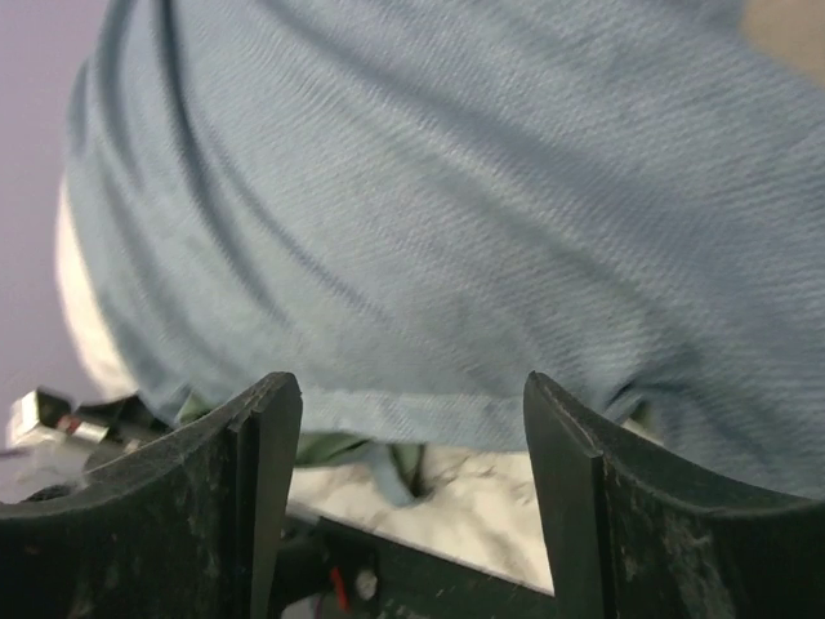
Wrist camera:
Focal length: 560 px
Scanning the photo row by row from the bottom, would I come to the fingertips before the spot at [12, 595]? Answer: No.
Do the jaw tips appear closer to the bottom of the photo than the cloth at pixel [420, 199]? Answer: Yes.
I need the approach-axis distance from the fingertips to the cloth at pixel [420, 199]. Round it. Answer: For the fingertips to be even with the cloth at pixel [420, 199], the arm must advance 7 cm.
